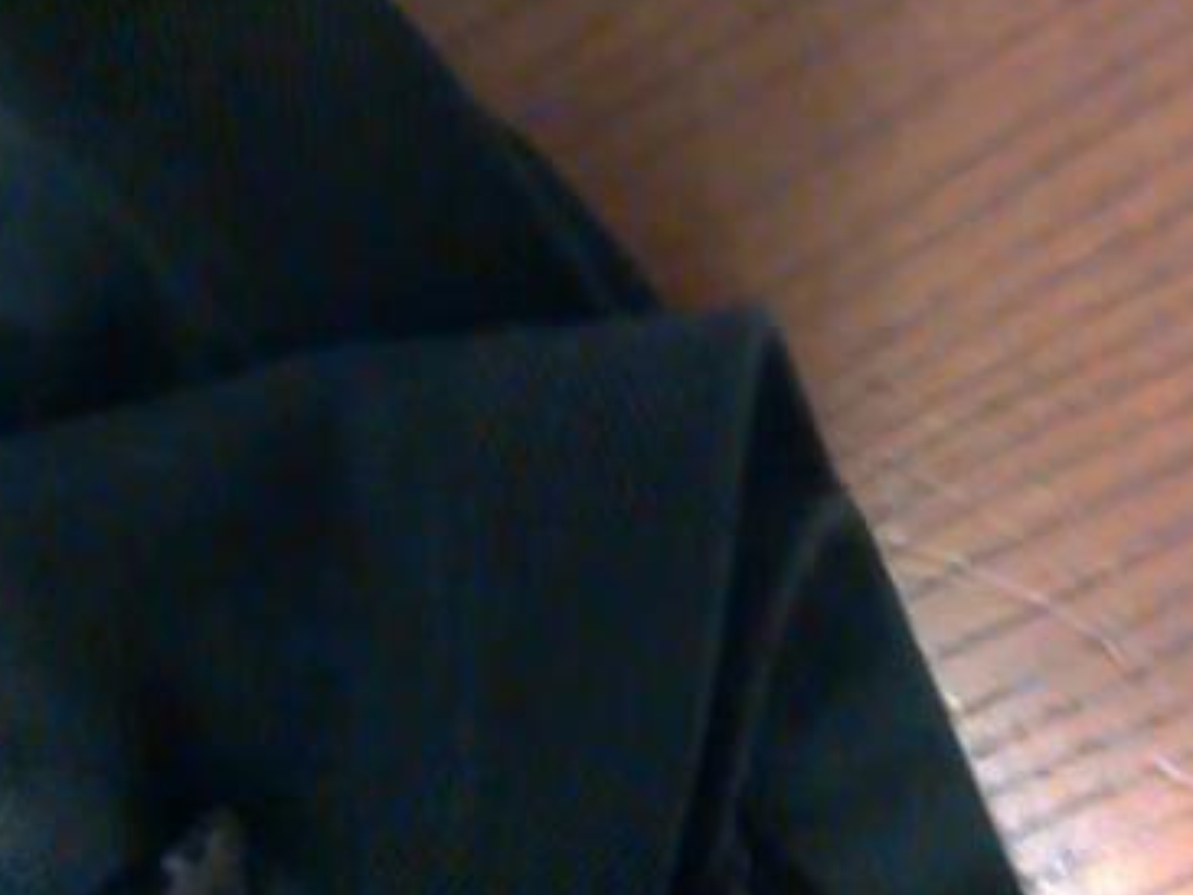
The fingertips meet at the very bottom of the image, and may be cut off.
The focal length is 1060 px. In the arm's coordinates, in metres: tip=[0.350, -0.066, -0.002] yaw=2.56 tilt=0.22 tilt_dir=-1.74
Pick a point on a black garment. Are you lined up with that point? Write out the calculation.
Black garment: at (99, 458)
Spot straight below the gripper: (462, 880)
Offset right in the image: about -0.032 m
Offset up in the image: about 0.038 m
Image right, in the arm's axes = (cos(yaw), sin(yaw)) = (cos(2.56), sin(2.56)) = (-0.836, 0.549)
Image up, in the arm's axes = (-sin(yaw), cos(yaw)) = (-0.549, -0.836)
Move = offset right * image right + offset up * image up = -0.032 * (-0.836, 0.549) + 0.038 * (-0.549, -0.836) = (0.006, -0.049) m
Goal = tip + move = (0.350, -0.066) + (0.006, -0.049) = (0.356, -0.115) m
Distance to move = sqrt(0.006^2 + (-0.049)^2) = 0.049 m
Lined up (within 0.02 m)? 0.049 >= 0.02, so no
